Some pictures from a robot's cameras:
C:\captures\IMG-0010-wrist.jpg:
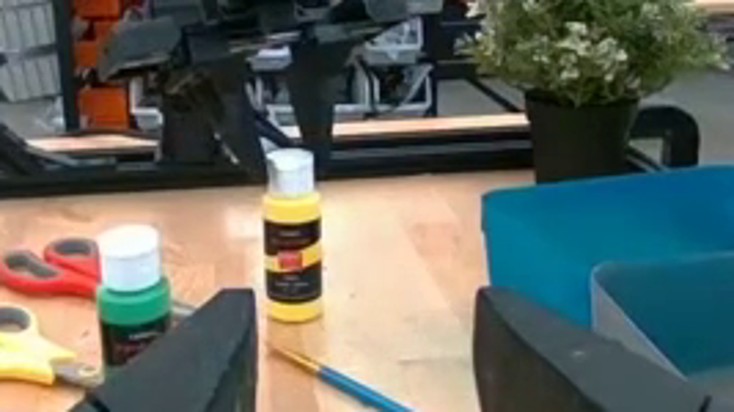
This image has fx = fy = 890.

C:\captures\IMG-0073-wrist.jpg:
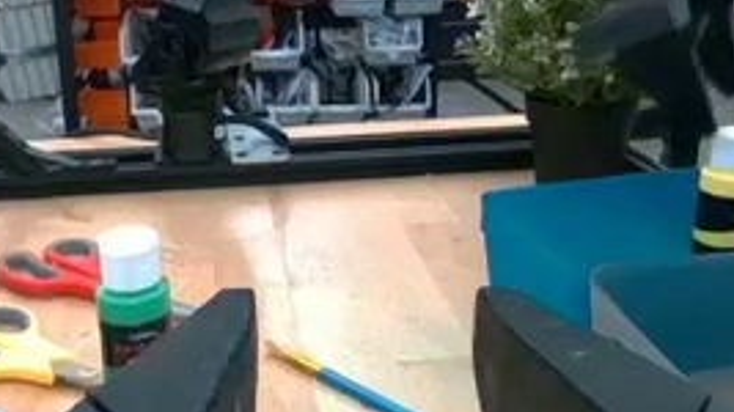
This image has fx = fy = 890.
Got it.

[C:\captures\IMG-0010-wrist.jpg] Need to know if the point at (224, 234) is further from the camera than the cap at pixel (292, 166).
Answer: yes
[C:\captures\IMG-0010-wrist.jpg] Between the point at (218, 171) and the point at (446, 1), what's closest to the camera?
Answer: the point at (218, 171)
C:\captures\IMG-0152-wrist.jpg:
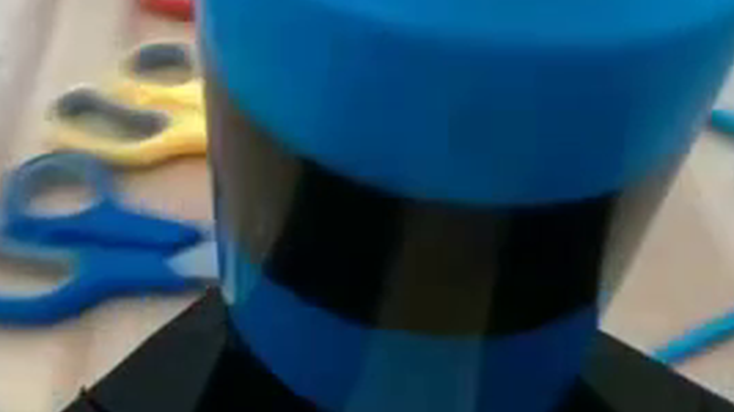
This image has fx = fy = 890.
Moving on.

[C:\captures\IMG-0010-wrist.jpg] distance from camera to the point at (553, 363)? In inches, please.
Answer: 3.4 in
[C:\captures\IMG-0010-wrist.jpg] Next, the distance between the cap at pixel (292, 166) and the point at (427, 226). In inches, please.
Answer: 8.0 in
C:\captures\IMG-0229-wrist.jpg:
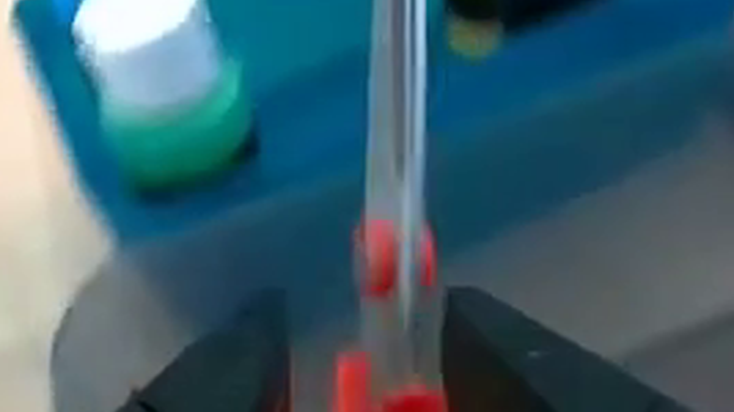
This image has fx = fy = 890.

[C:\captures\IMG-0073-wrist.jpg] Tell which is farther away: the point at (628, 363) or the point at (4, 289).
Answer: the point at (4, 289)
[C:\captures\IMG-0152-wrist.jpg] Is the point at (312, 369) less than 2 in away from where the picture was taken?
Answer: no
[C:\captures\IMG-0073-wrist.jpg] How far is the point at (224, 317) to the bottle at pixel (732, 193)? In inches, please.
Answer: 19.5 in
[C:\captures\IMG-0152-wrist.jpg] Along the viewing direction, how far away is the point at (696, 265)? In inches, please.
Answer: 10.3 in
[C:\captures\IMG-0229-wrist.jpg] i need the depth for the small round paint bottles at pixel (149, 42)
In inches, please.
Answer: 6.8 in
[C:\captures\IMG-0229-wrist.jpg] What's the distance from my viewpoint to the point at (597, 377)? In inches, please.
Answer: 3.2 in
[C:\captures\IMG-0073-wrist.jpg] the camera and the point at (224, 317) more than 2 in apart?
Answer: yes
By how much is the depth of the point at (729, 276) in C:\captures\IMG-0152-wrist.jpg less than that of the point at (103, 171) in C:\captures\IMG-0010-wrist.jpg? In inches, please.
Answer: 18.8 in
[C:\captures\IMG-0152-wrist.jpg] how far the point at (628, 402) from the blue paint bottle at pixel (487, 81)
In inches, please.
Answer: 1.6 in
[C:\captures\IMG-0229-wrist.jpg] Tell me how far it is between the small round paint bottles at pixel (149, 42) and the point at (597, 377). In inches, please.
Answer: 4.8 in
